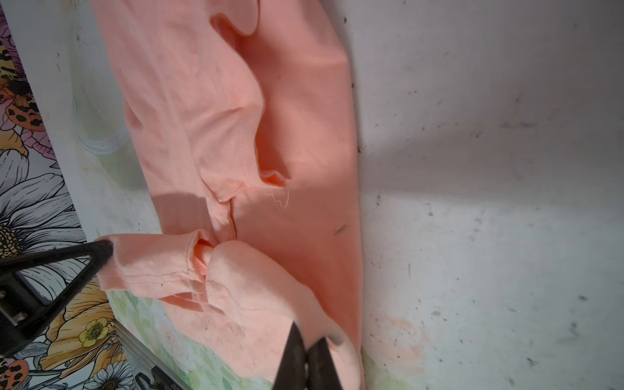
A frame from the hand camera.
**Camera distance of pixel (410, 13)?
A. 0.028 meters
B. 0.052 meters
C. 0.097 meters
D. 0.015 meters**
C. 0.097 meters

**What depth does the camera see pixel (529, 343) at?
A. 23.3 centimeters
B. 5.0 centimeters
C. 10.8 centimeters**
C. 10.8 centimeters

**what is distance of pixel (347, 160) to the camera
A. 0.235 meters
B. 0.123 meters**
B. 0.123 meters

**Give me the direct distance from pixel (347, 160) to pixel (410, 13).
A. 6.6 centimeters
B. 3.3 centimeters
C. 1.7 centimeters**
A. 6.6 centimeters

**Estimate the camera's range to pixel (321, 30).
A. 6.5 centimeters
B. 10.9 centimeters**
B. 10.9 centimeters

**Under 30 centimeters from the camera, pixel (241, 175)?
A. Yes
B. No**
A. Yes

